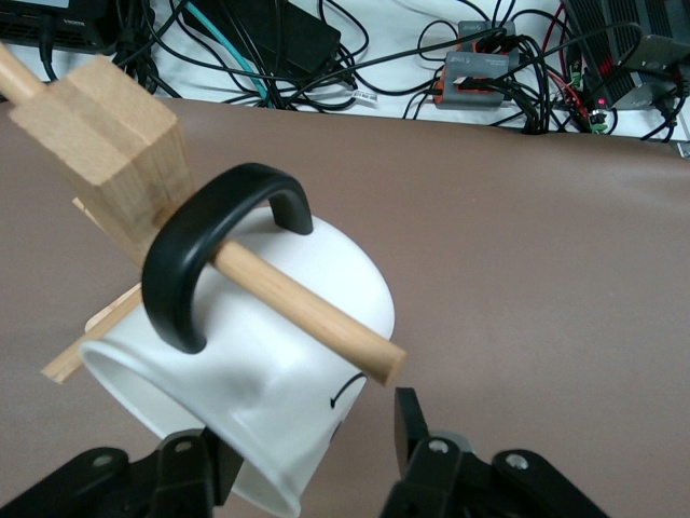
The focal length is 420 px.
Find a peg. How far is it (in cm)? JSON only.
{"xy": [301, 313], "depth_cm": 10.6}
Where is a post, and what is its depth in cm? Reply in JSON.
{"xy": [112, 140], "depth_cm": 9.5}
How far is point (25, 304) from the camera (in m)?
0.38
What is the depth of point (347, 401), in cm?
15.2
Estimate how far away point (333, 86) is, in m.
0.54
